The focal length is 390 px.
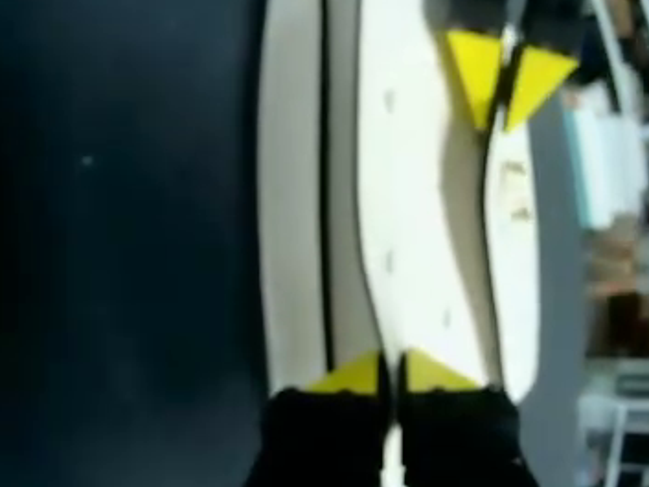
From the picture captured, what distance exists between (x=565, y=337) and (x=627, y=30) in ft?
8.688

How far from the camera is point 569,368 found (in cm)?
39.6

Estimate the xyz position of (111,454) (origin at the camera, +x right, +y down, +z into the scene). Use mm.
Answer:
(-69, 66, 96)

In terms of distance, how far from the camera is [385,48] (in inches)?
4.37

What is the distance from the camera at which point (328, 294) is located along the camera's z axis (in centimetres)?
14.7

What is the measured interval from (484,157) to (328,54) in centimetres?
7.6

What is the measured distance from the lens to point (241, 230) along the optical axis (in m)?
0.133

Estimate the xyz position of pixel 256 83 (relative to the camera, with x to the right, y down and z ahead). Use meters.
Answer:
(-0.027, -0.058, 0.136)

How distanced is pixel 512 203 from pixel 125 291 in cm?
14.9

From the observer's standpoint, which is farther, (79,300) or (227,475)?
(227,475)

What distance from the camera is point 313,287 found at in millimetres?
146

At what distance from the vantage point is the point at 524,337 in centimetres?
16.0

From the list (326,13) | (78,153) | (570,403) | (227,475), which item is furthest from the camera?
(570,403)

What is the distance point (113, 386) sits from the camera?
10.0 centimetres

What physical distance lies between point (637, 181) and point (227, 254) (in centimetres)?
169.9

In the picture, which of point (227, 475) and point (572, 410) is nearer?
point (227, 475)

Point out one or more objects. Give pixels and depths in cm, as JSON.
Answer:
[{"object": "bag", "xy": [399, 168], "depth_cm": 11.9}]

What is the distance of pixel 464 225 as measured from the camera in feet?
0.453
